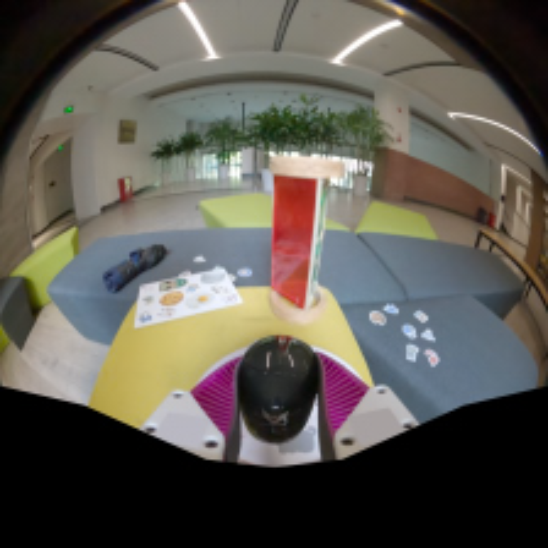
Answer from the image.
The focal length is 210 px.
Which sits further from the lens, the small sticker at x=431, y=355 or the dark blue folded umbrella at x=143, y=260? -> the dark blue folded umbrella
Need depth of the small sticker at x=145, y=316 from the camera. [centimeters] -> roughly 34 centimetres
